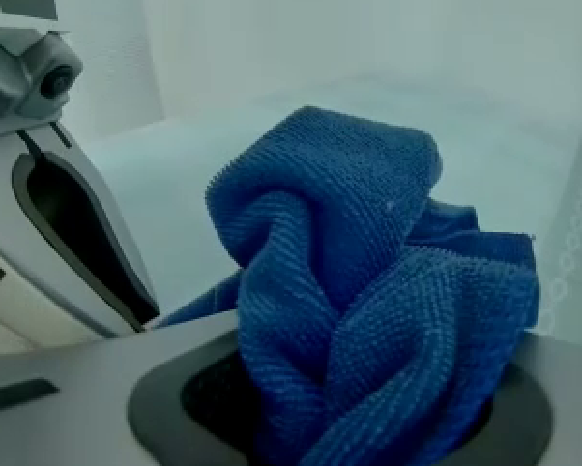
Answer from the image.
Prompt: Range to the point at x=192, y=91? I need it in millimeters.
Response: 1104 millimeters

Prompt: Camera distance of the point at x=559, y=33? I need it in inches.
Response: 8.9 inches

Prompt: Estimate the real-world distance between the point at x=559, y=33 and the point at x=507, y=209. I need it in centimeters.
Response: 30.2 centimeters

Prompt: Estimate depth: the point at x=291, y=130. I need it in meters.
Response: 0.094 meters

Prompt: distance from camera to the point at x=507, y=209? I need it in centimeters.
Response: 19.5 centimeters

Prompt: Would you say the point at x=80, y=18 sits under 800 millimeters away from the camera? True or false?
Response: False

